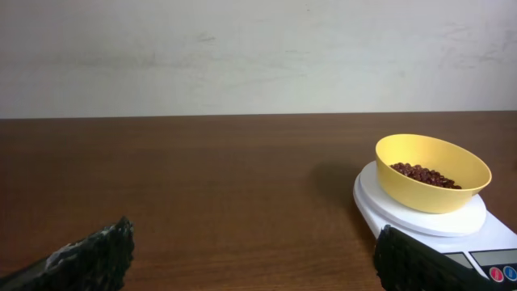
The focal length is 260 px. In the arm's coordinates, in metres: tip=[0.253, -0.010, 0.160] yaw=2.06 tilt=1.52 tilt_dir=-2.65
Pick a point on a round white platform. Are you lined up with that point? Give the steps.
Round white platform: pixel (458, 223)
Going straight down, the gripper lands: below the image
Gap right in the image ≈ 0.220 m
Gap up in the image ≈ 0.142 m
Image right, in the arm's axes = (cos(yaw), sin(yaw)) = (cos(2.06), sin(2.06)) = (-0.470, 0.883)
Image up, in the arm's axes = (-sin(yaw), cos(yaw)) = (-0.883, -0.470)
Move = gap right · image right + gap up · image up = 0.220 · (-0.470, 0.883) + 0.142 · (-0.883, -0.470) = (-0.229, 0.128) m
New position = tip + move = (0.253, -0.010) + (-0.229, 0.128) = (0.024, 0.118) m
Length of the move = √((-0.229)² + 0.128²) = 0.262 m
Lined up (within 0.02 m)? 0.262 ≥ 0.02, so no
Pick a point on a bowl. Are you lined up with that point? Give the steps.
Bowl: pixel (428, 152)
Going straight down, the gripper lands: below the image
Gap right in the image ≈ 0.231 m
Gap up in the image ≈ 0.241 m
Image right, in the arm's axes = (cos(yaw), sin(yaw)) = (cos(2.06), sin(2.06)) = (-0.470, 0.883)
Image up, in the arm's axes = (-sin(yaw), cos(yaw)) = (-0.883, -0.470)
Move = gap right · image right + gap up · image up = 0.231 · (-0.470, 0.883) + 0.241 · (-0.883, -0.470) = (-0.321, 0.091) m
New position = tip + move = (0.253, -0.010) + (-0.321, 0.091) = (-0.068, 0.081) m
Length of the move = √((-0.321)² + 0.091²) = 0.334 m
Lined up (within 0.02 m)? 0.334 ≥ 0.02, so no
